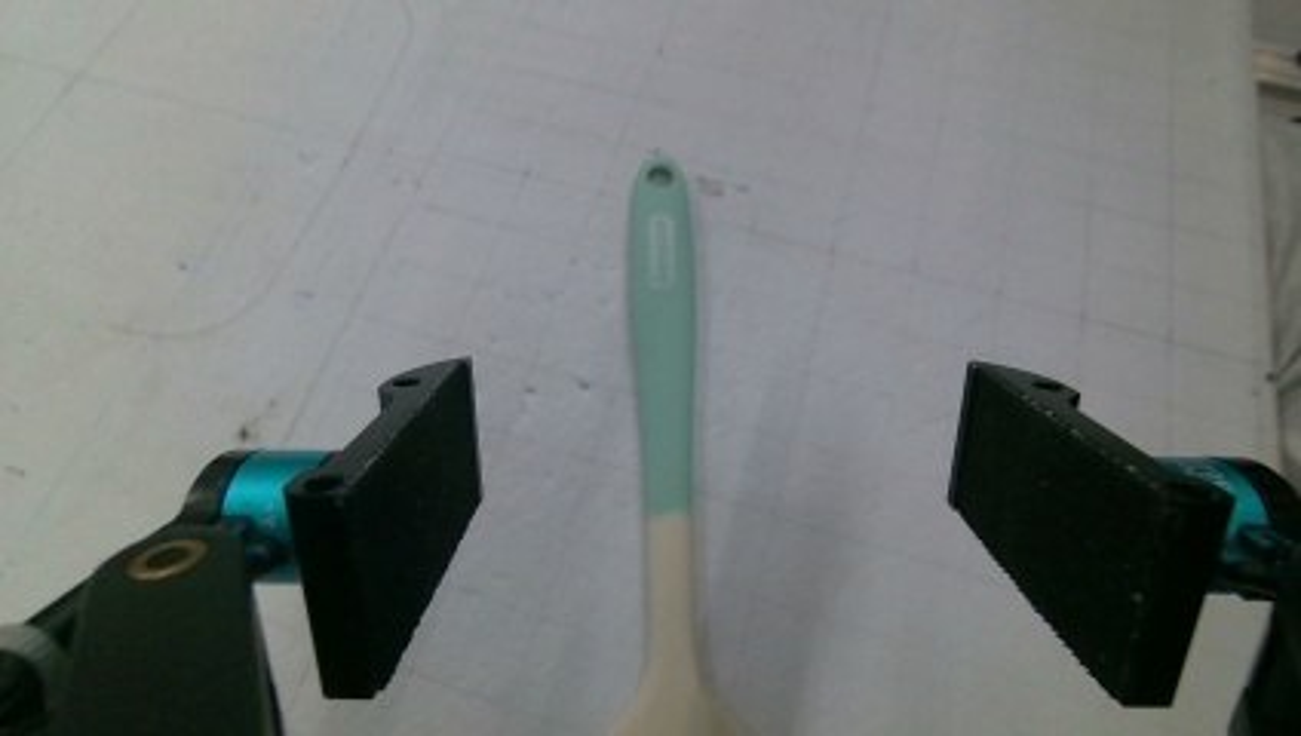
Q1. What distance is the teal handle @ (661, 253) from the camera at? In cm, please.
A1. Around 19 centimeters.

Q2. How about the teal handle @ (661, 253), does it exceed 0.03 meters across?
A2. nope

